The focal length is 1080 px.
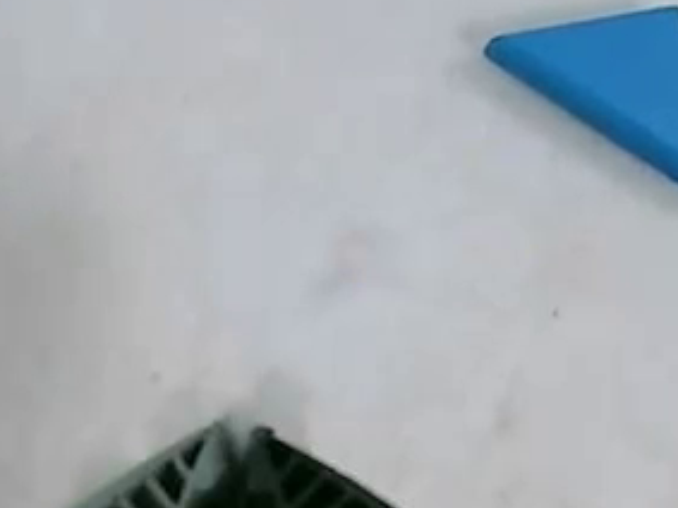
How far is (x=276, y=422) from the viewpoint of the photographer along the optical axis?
6.63 inches

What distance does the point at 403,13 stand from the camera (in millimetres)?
183

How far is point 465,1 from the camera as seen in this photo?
18.5 cm

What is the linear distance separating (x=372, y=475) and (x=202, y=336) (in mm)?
34

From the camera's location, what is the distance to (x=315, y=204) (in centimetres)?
17.5

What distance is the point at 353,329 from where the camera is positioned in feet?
0.57

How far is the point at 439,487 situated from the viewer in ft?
0.56

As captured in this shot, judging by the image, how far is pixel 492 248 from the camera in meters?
0.18

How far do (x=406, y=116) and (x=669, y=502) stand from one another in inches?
2.96

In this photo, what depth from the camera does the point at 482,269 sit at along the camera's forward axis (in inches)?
6.97

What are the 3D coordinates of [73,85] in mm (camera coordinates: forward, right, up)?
(173, -43, 27)

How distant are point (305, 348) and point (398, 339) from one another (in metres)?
0.01

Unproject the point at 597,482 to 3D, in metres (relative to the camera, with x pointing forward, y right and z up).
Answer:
(0.174, 0.041, -0.036)

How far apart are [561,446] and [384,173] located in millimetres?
52

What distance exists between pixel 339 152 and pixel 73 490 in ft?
0.22

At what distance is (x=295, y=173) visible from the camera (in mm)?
176

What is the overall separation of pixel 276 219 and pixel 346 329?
0.069 feet

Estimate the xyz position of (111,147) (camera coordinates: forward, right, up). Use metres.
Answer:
(0.172, -0.036, 0.017)
